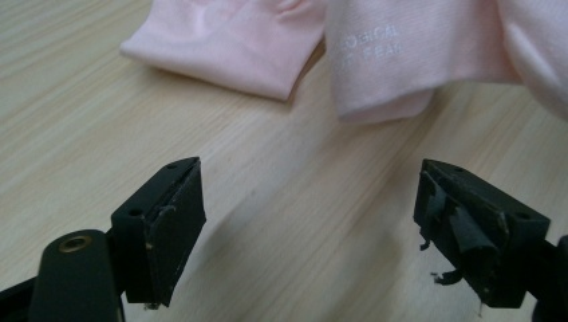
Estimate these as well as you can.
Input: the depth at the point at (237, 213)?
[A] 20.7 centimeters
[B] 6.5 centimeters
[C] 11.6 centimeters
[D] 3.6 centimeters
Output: C
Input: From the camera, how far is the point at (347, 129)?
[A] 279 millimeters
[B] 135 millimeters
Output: B
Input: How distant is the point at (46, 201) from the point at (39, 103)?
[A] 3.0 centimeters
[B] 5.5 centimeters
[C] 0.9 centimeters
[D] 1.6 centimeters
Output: B
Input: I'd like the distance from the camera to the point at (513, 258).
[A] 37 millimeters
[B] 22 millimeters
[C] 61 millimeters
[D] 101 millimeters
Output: C
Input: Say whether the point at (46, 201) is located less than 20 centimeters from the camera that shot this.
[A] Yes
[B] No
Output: A
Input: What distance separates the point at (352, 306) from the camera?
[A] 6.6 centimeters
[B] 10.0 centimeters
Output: B
